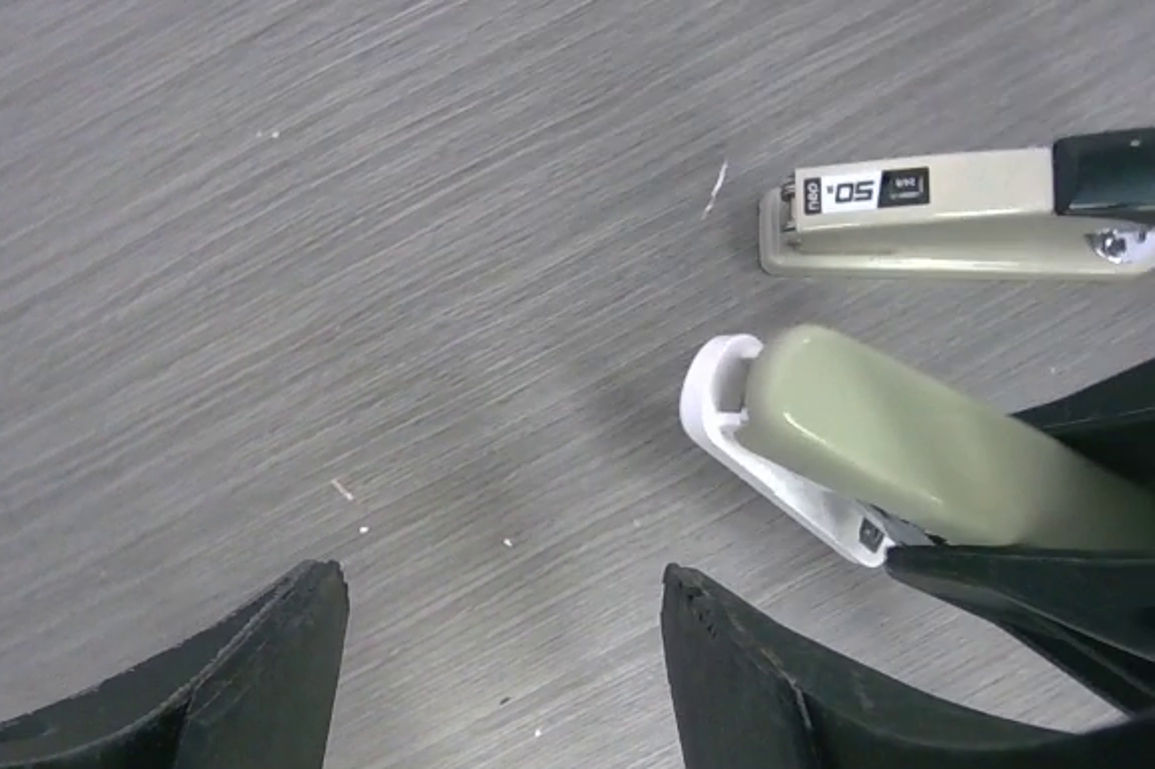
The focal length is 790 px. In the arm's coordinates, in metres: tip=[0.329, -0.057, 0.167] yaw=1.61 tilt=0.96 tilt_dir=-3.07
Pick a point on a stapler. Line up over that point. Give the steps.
Stapler: pixel (1064, 208)
Spot straight below the gripper: (522, 564)
Error right in the picture ≈ 0.176 m
Error up in the picture ≈ 0.114 m
Picture right, in the arm's axes = (cos(yaw), sin(yaw)) = (cos(1.61), sin(1.61)) = (-0.039, 0.999)
Picture up, in the arm's axes = (-sin(yaw), cos(yaw)) = (-0.999, -0.039)
Move = error right × picture right + error up × picture up = 0.176 × (-0.039, 0.999) + 0.114 × (-0.999, -0.039) = (-0.121, 0.171) m
Target = tip + move = (0.329, -0.057) + (-0.121, 0.171) = (0.208, 0.114) m
Length of the move = √((-0.121)² + 0.171²) = 0.209 m
Lined up to begin with (within 0.02 m)? 0.209 ≥ 0.02, so no
